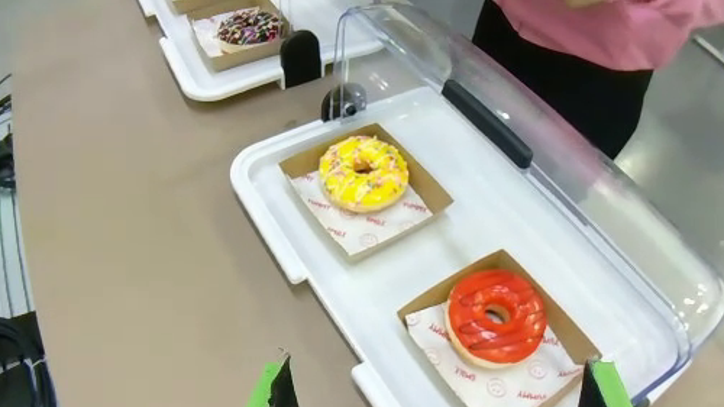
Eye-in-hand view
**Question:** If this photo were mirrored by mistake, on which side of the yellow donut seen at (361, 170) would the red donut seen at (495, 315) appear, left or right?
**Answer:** left

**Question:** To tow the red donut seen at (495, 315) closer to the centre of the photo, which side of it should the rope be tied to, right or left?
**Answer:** left

